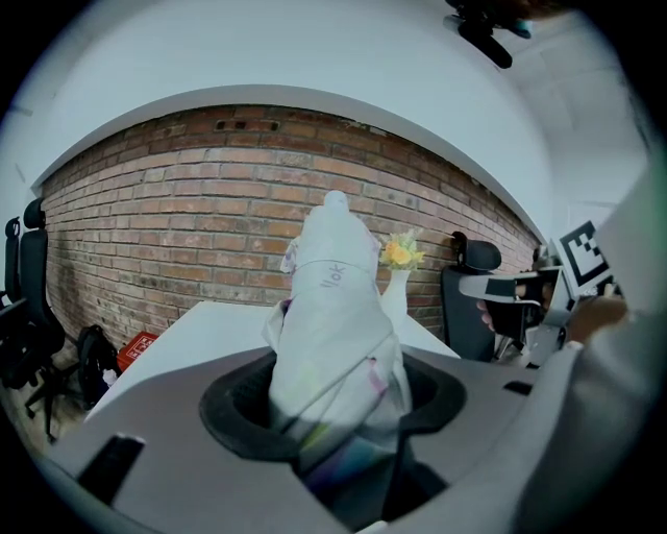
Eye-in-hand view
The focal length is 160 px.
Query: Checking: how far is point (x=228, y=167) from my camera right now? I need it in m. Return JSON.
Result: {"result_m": 0.412}
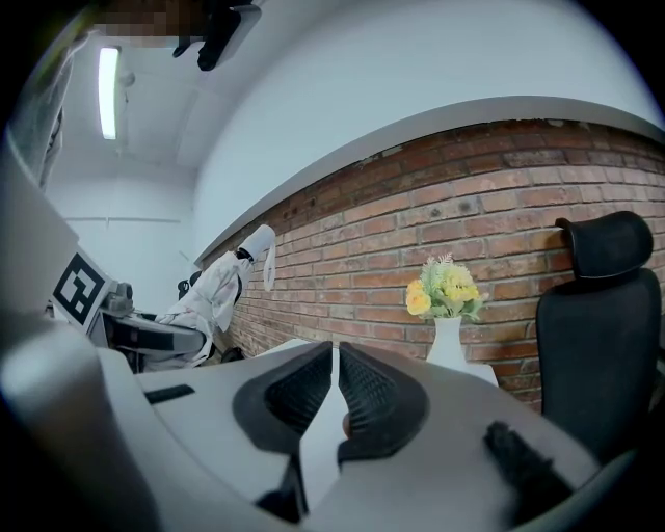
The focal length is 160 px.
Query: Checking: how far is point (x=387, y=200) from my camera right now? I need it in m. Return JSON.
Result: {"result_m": 0.478}
